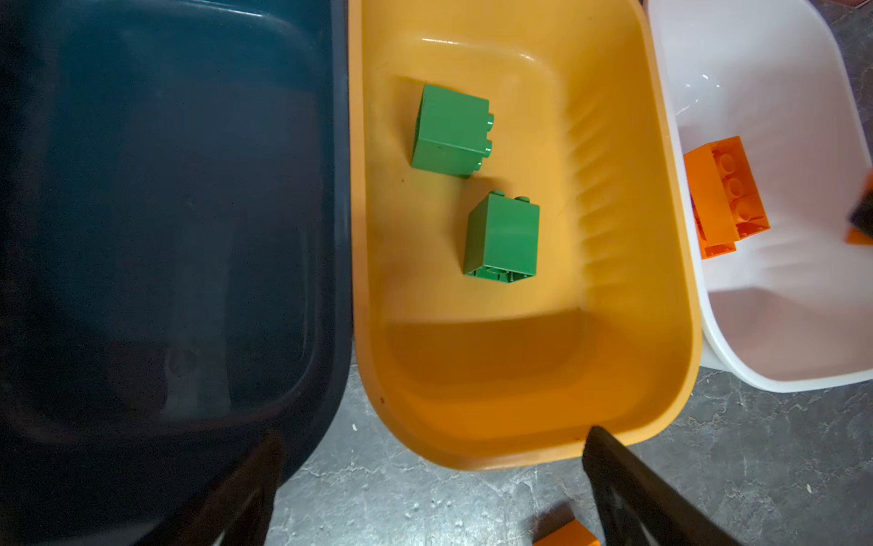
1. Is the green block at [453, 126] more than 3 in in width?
no
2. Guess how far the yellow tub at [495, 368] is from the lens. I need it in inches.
7.3
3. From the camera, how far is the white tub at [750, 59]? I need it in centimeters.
24.4
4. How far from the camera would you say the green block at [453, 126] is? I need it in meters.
0.170
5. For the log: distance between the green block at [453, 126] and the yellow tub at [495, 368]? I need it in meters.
0.134
